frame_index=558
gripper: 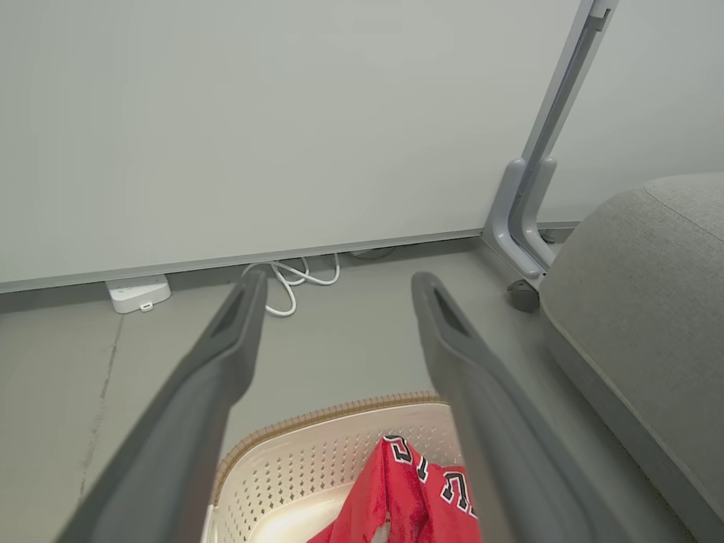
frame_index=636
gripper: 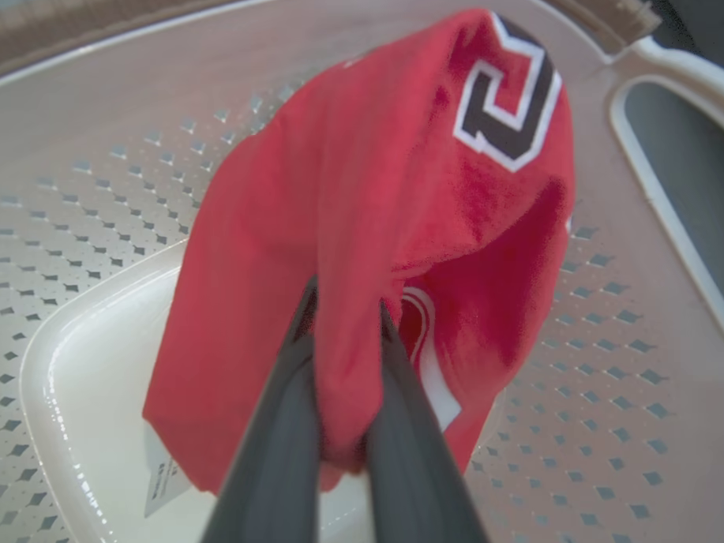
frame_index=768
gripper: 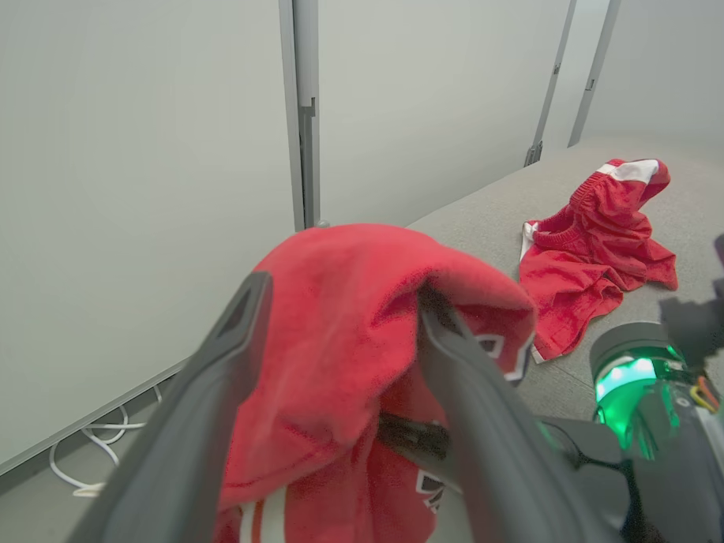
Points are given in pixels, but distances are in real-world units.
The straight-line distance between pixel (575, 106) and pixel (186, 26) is 129.2 centimetres.
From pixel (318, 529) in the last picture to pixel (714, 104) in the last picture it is 143.9 centimetres.
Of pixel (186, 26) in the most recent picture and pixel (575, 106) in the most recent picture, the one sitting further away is pixel (575, 106) in the most recent picture.
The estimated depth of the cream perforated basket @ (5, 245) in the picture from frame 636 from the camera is 13.8 centimetres.
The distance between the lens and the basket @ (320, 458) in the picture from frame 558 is 42.7 centimetres.
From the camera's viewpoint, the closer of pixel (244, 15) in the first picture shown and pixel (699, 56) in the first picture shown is pixel (244, 15) in the first picture shown.
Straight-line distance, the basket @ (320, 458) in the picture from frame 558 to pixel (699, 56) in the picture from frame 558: 97.6 centimetres.
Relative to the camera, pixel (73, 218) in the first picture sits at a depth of 54.3 centimetres.
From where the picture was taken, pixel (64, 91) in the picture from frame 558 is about 43.9 centimetres away.
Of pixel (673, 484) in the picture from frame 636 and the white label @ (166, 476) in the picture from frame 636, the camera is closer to pixel (673, 484) in the picture from frame 636.
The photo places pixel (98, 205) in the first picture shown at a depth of 54.3 centimetres.
